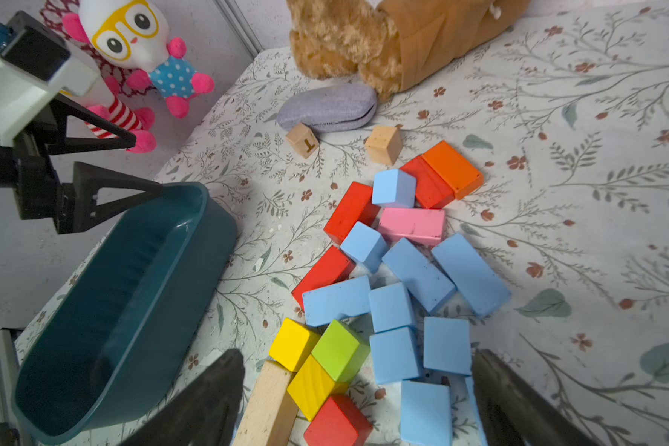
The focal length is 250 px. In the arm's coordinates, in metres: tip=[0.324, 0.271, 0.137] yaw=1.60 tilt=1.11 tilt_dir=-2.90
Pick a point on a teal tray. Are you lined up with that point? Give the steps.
Teal tray: pixel (99, 370)
Where the gripper would land, going straight down: (413, 384)
Gap right in the picture ~ -0.392 m
Gap up in the picture ~ 0.019 m
Picture right, in the arm's axes = (cos(yaw), sin(yaw)) = (cos(1.60), sin(1.60)) = (-0.029, 1.000)
Picture up, in the arm's axes = (-sin(yaw), cos(yaw)) = (-1.000, -0.029)
Move = gap right * picture right + gap up * picture up = -0.392 * (-0.029, 1.000) + 0.019 * (-1.000, -0.029) = (-0.008, -0.393) m
Goal = tip + move = (0.324, 0.271) + (-0.008, -0.393) = (0.316, -0.122) m
Length of the move = sqrt((-0.008)**2 + (-0.393)**2) = 0.393 m
Lined up (within 0.02 m)? 0.393 >= 0.02, so no
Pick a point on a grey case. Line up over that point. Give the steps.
Grey case: pixel (332, 109)
Where the gripper would land, going straight down: (413, 384)
Gap right in the picture ~ -0.071 m
Gap up in the picture ~ 0.290 m
Picture right, in the arm's axes = (cos(yaw), sin(yaw)) = (cos(1.60), sin(1.60)) = (-0.029, 1.000)
Picture up, in the arm's axes = (-sin(yaw), cos(yaw)) = (-1.000, -0.029)
Move = gap right * picture right + gap up * picture up = -0.071 * (-0.029, 1.000) + 0.290 * (-1.000, -0.029) = (-0.288, -0.079) m
Goal = tip + move = (0.324, 0.271) + (-0.288, -0.079) = (0.036, 0.192) m
Length of the move = sqrt((-0.288)**2 + (-0.079)**2) = 0.299 m
Lined up before the move (within 0.02 m)? 0.299 >= 0.02, so no
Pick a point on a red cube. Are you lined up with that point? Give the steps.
Red cube: pixel (340, 429)
Where the gripper would land, going straight down: (413, 384)
Gap right in the picture ~ -0.052 m
Gap up in the picture ~ -0.024 m
Picture right, in the arm's axes = (cos(yaw), sin(yaw)) = (cos(1.60), sin(1.60)) = (-0.029, 1.000)
Picture up, in the arm's axes = (-sin(yaw), cos(yaw)) = (-1.000, -0.029)
Move = gap right * picture right + gap up * picture up = -0.052 * (-0.029, 1.000) + (-0.024) * (-1.000, -0.029) = (0.026, -0.051) m
Goal = tip + move = (0.324, 0.271) + (0.026, -0.051) = (0.350, 0.220) m
Length of the move = sqrt(0.026**2 + (-0.051)**2) = 0.057 m
Lined up (within 0.02 m)? 0.057 >= 0.02, so no
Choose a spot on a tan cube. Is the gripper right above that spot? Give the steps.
Tan cube: pixel (383, 145)
Where the gripper would land, going straight down: (413, 384)
Gap right in the picture ~ -0.009 m
Gap up in the picture ~ 0.211 m
Picture right, in the arm's axes = (cos(yaw), sin(yaw)) = (cos(1.60), sin(1.60)) = (-0.029, 1.000)
Picture up, in the arm's axes = (-sin(yaw), cos(yaw)) = (-1.000, -0.029)
Move = gap right * picture right + gap up * picture up = -0.009 * (-0.029, 1.000) + 0.211 * (-1.000, -0.029) = (-0.211, -0.015) m
Goal = tip + move = (0.324, 0.271) + (-0.211, -0.015) = (0.113, 0.256) m
Length of the move = sqrt((-0.211)**2 + (-0.015)**2) = 0.212 m
Lined up (within 0.02 m)? 0.212 >= 0.02, so no
